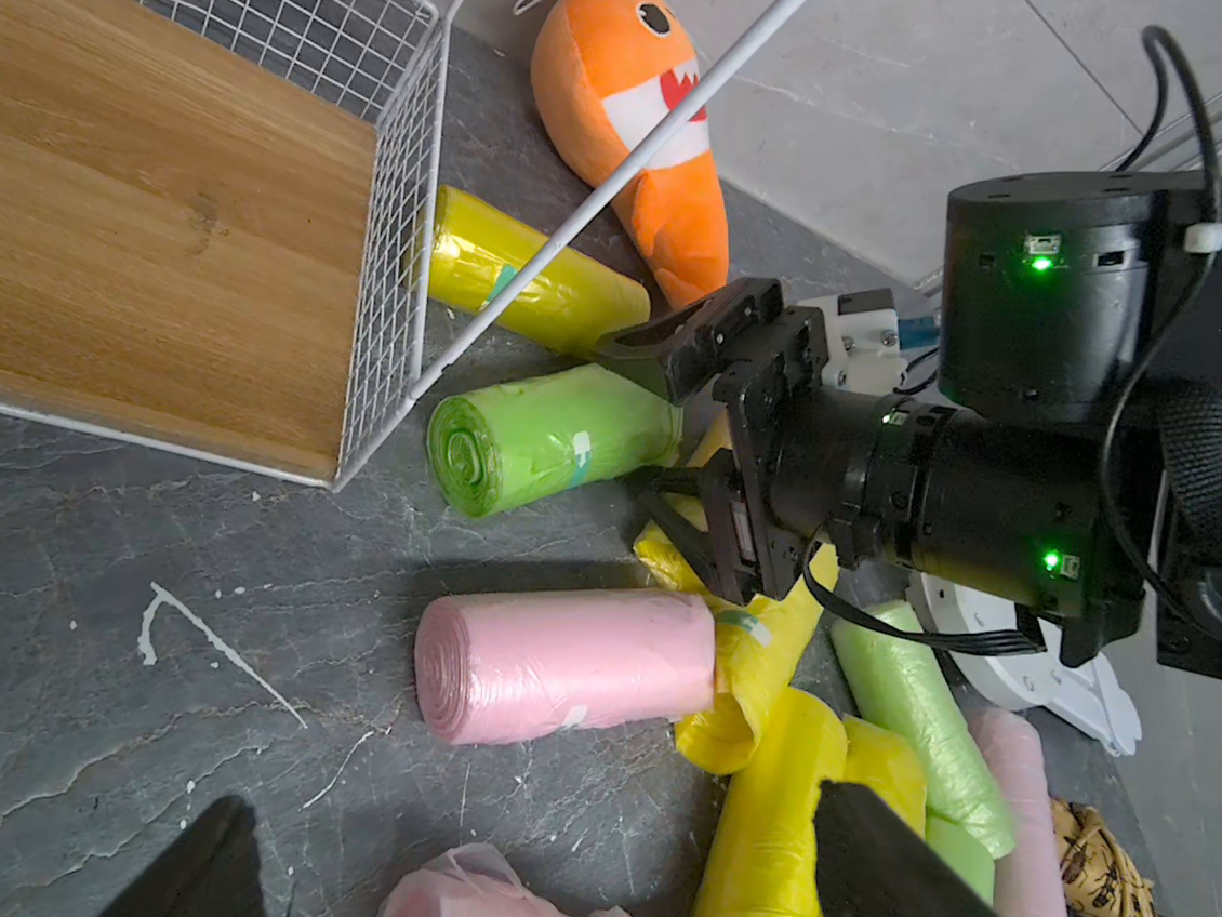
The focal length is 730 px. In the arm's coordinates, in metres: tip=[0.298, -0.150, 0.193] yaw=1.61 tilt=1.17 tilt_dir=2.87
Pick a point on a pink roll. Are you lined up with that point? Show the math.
Pink roll: pixel (562, 667)
Going straight down, the gripper lands at: (200, 908)
Error right in the image: about 0.102 m
Error up in the image: about 0.072 m
Image right, in the arm's axes = (cos(yaw), sin(yaw)) = (cos(1.61), sin(1.61)) = (-0.039, 0.999)
Image up, in the arm's axes = (-sin(yaw), cos(yaw)) = (-0.999, -0.039)
Move = error right * image right + error up * image up = 0.102 * (-0.039, 0.999) + 0.072 * (-0.999, -0.039) = (-0.076, 0.099) m
Goal = tip + move = (0.298, -0.150) + (-0.076, 0.099) = (0.222, -0.051) m
Distance to move = sqrt((-0.076)^2 + 0.099^2) = 0.125 m
Lined up (within 0.02 m)? 0.125 >= 0.02, so no
